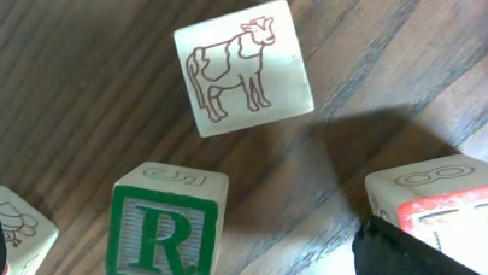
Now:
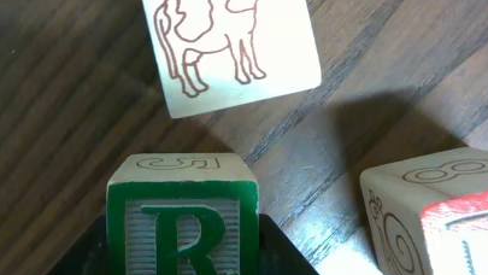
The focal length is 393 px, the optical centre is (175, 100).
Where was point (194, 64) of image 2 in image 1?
[217, 97]
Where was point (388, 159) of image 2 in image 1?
[390, 165]
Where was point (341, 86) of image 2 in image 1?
[346, 104]
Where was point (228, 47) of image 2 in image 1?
[241, 84]
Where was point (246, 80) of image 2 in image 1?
[256, 108]
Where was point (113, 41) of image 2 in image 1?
[159, 73]
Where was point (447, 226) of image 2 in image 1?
[420, 219]
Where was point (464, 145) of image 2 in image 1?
[457, 152]
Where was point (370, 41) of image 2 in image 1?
[370, 66]
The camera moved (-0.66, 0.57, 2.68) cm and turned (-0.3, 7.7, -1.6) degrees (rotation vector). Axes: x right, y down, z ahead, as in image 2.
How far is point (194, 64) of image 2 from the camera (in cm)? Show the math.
Same point in image 1: (217, 97)
Lens distortion: small
Corrected for the turn = (217, 97) rotated by (0.3, -7.7, 1.6) degrees = (164, 95)
Disparity in y = 95 - 64 = 31 px
Pixels from centre = 95 - 100 = -5 px
Depth = (focal length · move down - pixels from centre · move ahead) / disparity = (393 · 0.57 - (-5) · 2.68) / 31 = (224.01 - (-13.4)) / 31 = 237.41 / 31 = 7.7 cm
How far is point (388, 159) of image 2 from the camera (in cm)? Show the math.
Same point in image 1: (390, 165)
Lens distortion: small
Corrected for the turn = (390, 165) rotated by (0.3, -7.7, 1.6) degrees = (324, 164)
Disparity in x = 324 - 388 = -64 px
Pixels from centre = 324 - 175 = 149 px
Depth = (focal length · move right - pixels from centre · move ahead) / disparity = (393 · (-0.66) - 149 · 2.68) / (-64) = (-259.38 - 399.32) / (-64) = -658.7 / (-64) = 10.3 cm
